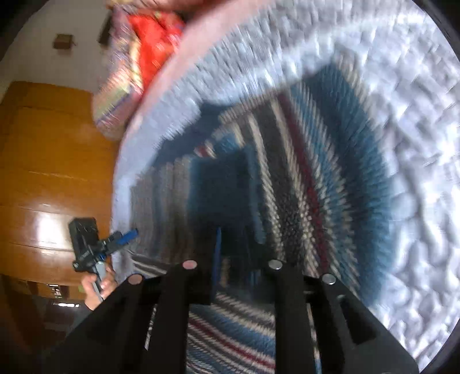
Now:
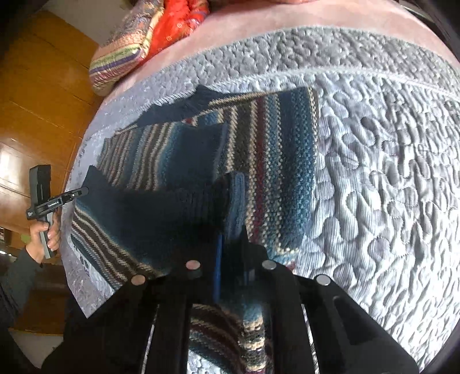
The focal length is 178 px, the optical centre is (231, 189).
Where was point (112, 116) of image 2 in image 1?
[131, 161]
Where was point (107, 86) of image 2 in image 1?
[117, 131]
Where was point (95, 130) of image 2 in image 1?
[120, 177]
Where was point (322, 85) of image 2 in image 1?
[349, 50]
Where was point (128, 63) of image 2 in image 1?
[127, 103]
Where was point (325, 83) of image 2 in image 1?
[351, 44]
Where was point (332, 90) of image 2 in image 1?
[363, 51]
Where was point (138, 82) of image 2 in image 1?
[144, 119]
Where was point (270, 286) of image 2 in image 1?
on the gripper
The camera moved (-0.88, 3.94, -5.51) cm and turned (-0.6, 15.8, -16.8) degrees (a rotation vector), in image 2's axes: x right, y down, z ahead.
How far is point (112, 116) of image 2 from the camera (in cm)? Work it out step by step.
Match in image 1: (131, 161)
Lens distortion: too large to triangulate
Depth ≈ 47.0 cm
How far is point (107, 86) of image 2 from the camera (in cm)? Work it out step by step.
Match in image 1: (117, 131)
Lens distortion: too large to triangulate
Depth ≈ 60.8 cm
